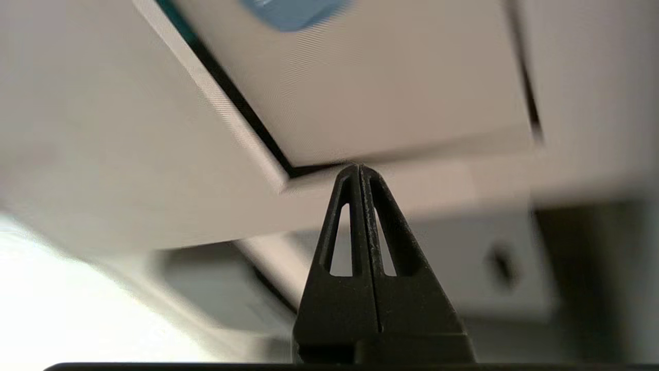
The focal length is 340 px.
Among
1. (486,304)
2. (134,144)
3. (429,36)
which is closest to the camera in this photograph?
(429,36)

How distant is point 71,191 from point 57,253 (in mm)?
284

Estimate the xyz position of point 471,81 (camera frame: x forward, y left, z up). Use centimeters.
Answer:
(19.3, -8.2, 6.4)

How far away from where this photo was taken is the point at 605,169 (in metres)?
0.206

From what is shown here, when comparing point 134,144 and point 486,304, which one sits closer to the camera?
point 134,144

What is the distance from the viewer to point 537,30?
0.534 ft

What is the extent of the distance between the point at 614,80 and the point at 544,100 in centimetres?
3.1

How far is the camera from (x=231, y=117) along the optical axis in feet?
0.879

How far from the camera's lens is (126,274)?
66.6 cm

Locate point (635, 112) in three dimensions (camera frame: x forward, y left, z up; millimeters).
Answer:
(177, -163, 42)

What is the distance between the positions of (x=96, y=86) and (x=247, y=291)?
0.417 m

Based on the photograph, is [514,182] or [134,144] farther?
[134,144]

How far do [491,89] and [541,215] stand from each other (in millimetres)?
180

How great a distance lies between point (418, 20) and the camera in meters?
0.178

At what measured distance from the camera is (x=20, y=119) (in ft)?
1.089

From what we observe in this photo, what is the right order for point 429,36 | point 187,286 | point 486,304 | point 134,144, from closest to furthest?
point 429,36
point 134,144
point 486,304
point 187,286

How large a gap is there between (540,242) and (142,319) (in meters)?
0.749

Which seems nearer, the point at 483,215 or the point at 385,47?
the point at 385,47

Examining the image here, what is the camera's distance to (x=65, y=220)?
501 mm

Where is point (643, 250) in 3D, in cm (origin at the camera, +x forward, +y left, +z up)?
(27.6, -26.1, -4.9)

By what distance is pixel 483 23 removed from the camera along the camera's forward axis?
0.169 m

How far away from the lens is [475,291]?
43.6 centimetres

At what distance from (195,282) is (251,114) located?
48.4cm
